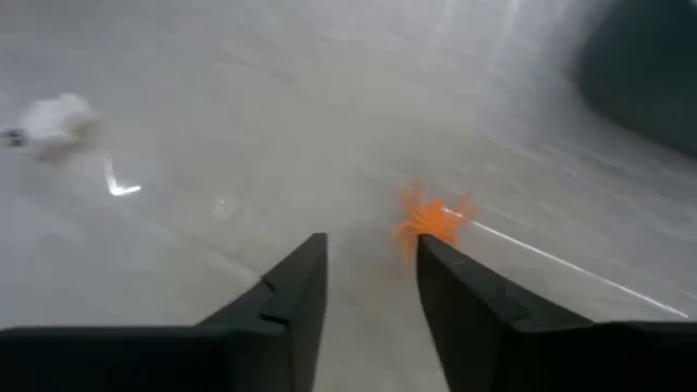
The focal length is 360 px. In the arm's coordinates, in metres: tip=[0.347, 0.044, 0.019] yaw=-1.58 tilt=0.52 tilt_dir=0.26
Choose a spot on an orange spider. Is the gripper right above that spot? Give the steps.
Orange spider: pixel (431, 219)
Spot straight below the gripper: (385, 253)
Error right in the picture ≈ 0.019 m
Error up in the picture ≈ 0.013 m
Picture right, in the arm's axes = (cos(yaw), sin(yaw)) = (cos(-1.58), sin(-1.58)) = (-0.009, -1.000)
Picture up, in the arm's axes = (-sin(yaw), cos(yaw)) = (1.000, -0.009)
Move = error right × picture right + error up × picture up = 0.019 × (-0.009, -1.000) + 0.013 × (1.000, -0.009) = (0.013, -0.019) m
Goal = tip + move = (0.347, 0.044) + (0.013, -0.019) = (0.360, 0.025) m
Length of the move = √(0.013² + (-0.019)²) = 0.023 m
Lined up (within 0.02 m)? 0.023 ≥ 0.02, so no
